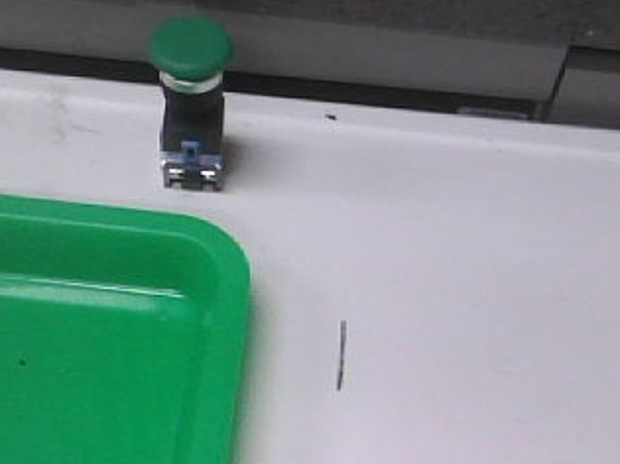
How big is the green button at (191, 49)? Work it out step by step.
True size ≈ 3.6 cm
Edges: (150, 49), (231, 49)
Apparent size = 231 - 150 = 81 px
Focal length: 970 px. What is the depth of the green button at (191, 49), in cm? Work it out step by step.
Depth = focal length * true size / apparent size = 970 * 3.6 / 81 = 43.1 cm
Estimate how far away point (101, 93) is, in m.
0.523
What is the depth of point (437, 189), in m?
0.499
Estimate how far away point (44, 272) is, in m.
0.441
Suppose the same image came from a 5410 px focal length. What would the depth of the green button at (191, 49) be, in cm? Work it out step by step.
Depth = focal length * true size / apparent size = 5410 * 3.6 / 81 = 240.4 cm
